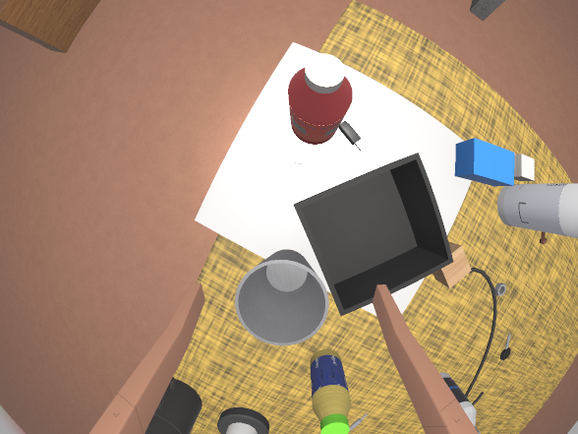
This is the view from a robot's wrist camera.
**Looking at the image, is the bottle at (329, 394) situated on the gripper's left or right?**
right

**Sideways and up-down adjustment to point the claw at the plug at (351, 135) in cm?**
right by 7.4 / up by 4.3

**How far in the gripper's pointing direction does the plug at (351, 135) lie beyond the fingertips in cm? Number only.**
23.2

